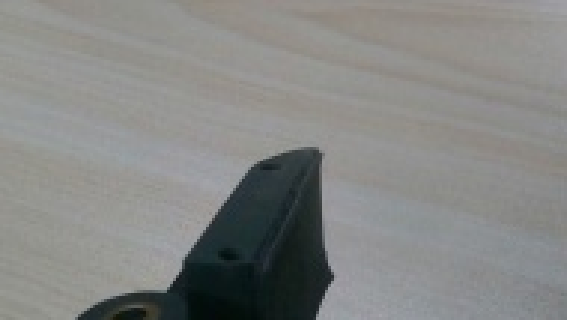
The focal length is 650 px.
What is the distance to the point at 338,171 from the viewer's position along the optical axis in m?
0.158

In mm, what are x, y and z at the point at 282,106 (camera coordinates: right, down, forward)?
(0, -14, 177)

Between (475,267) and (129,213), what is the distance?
8.8cm

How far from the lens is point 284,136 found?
170 millimetres

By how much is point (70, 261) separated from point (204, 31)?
0.078 metres

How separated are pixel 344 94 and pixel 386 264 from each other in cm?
5.2

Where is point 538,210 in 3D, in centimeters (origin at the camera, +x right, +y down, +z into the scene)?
(5.5, 1.1, 13.3)

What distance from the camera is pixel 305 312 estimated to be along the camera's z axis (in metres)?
0.091

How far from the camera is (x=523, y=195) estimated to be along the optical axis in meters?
0.136

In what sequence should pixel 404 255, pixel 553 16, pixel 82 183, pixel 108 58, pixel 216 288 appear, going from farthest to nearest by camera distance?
1. pixel 108 58
2. pixel 82 183
3. pixel 553 16
4. pixel 404 255
5. pixel 216 288

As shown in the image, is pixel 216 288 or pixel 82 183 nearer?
pixel 216 288

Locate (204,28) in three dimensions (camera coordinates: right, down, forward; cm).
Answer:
(-2.3, -4.0, 20.6)

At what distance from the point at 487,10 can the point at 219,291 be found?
13.0 centimetres

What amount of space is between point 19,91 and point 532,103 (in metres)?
0.155

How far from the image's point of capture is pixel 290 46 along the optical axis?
0.189 meters

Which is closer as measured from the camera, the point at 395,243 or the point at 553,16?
the point at 395,243

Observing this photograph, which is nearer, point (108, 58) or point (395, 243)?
point (395, 243)

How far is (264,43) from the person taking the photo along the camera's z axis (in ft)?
0.636

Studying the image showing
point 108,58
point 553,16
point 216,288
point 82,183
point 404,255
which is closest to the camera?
point 216,288

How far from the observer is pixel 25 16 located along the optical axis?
0.242 metres

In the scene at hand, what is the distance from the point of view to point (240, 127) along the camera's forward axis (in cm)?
17.7

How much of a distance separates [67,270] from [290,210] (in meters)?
0.102

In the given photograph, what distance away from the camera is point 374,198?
0.150 meters
